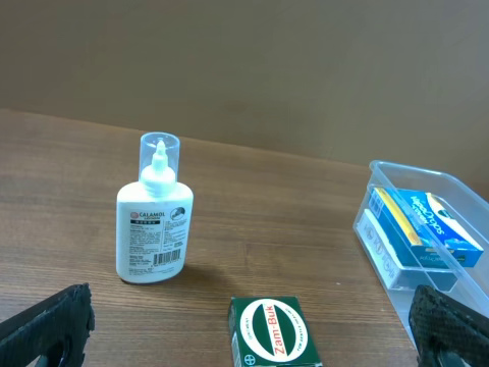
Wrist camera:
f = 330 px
Which direction, right or left, gets the bottle @ <154, 199> over to the green Zam-Buk box @ <269, 330>? -> right
is the green Zam-Buk box @ <269, 330> down or up from the bottle @ <154, 199> in the frame -> down
